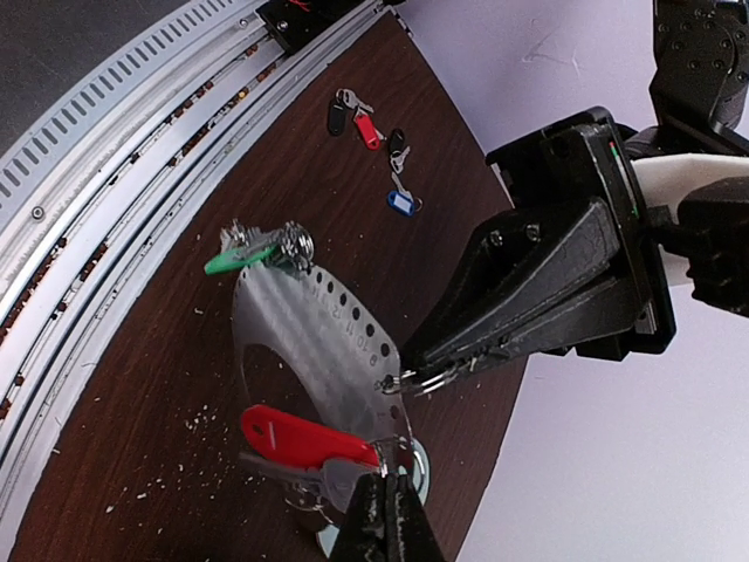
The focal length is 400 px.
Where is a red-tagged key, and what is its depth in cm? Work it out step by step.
Position in the image: (368, 131)
Endpoints: (357, 110), (377, 149)
Size in pixels = √((377 - 357)² + (149 - 110)²) = 44 px
Physical size ≈ 5.5 cm
Distance = focal length · physical size / size in pixels = 400 · 5.5 / 44 = 50.0 cm
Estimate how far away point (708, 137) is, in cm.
14.3
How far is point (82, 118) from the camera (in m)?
0.24
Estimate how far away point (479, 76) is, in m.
0.63
